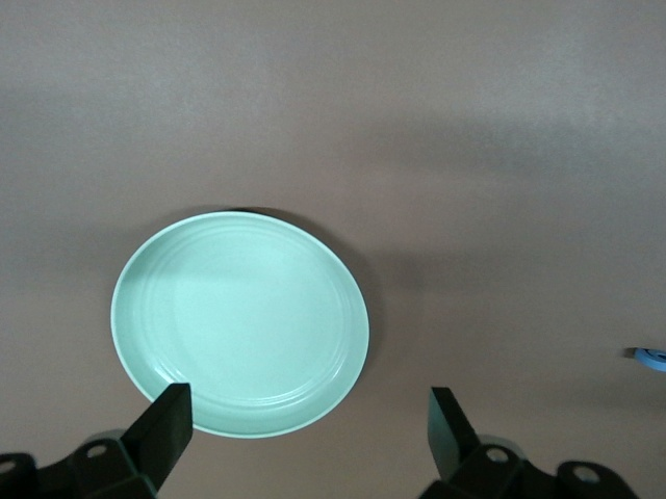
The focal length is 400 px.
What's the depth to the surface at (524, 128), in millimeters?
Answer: 296mm
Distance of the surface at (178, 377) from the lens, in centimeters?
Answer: 34.6cm
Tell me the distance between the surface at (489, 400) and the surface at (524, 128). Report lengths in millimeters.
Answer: 245mm
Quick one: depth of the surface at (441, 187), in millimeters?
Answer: 309mm
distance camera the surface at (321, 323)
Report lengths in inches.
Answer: 13.3in
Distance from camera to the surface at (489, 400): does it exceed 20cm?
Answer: yep
